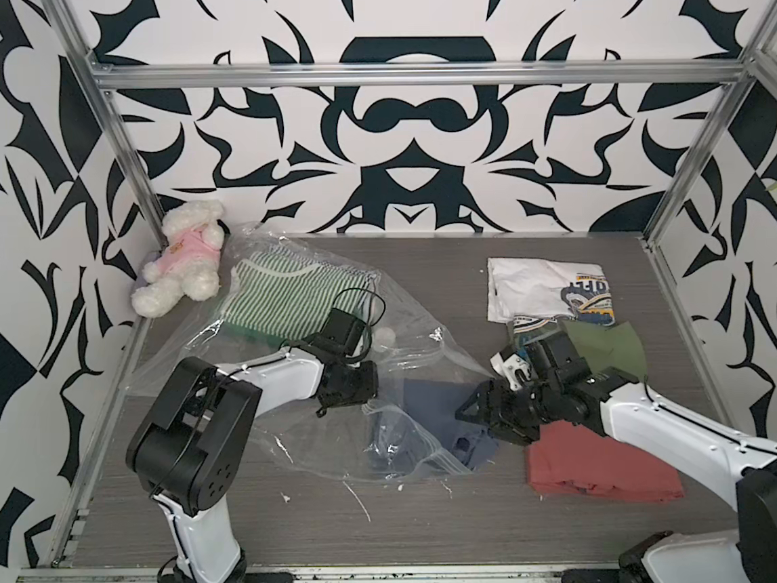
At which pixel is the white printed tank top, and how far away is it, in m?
(517, 287), 1.110 m
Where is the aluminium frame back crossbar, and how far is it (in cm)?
(417, 73), 97.6 cm
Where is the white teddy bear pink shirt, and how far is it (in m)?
(189, 264), 1.044 m
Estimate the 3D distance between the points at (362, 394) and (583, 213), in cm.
72.6
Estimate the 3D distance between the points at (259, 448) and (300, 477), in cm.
8.4
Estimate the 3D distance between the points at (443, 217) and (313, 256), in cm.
32.7
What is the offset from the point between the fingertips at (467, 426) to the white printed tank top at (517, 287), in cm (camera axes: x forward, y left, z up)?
27.1, -14.8, 22.6
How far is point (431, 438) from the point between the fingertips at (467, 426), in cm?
6.7
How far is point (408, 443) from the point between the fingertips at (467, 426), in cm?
10.4
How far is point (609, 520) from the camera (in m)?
0.832
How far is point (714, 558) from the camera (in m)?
0.533
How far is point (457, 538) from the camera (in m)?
0.811
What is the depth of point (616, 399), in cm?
60.4
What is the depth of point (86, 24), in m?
0.884
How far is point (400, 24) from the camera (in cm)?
89.3
